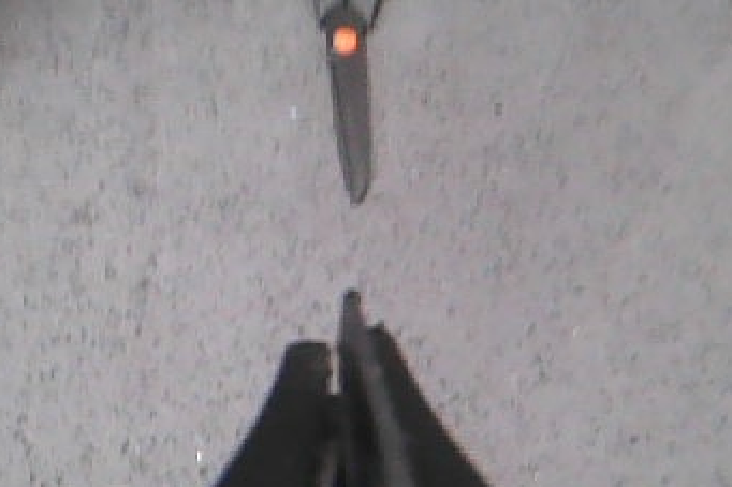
Operator: How far ahead, along the approach direction, is the scissors at pixel (350,3) from the gripper fingers?
a: 482 mm
b: 342 mm
c: 680 mm
d: 960 mm
Robot: b
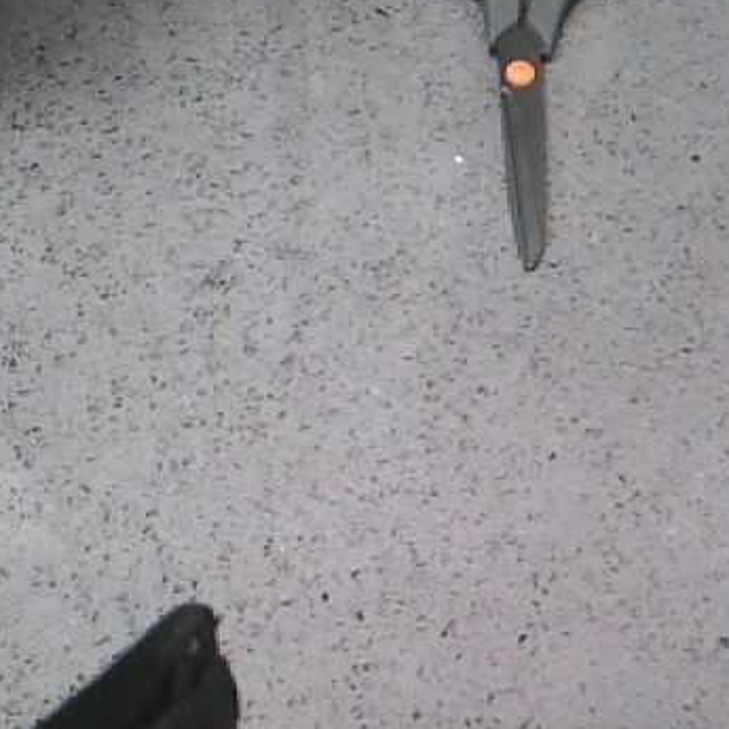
Operator: How far ahead, along the approach direction, is the scissors at pixel (529,34) from the gripper fingers?
a: 177 mm
b: 297 mm
Robot: b
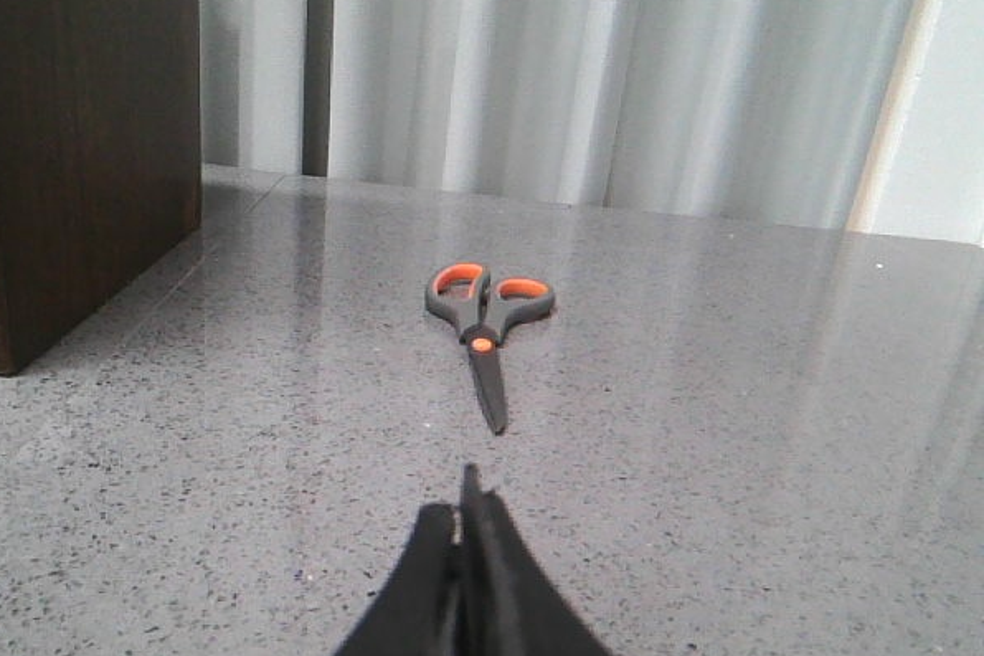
Operator: How far ahead, along the approach direction, is the scissors at pixel (486,328) from the gripper fingers?
a: 225 mm
b: 316 mm
Robot: b
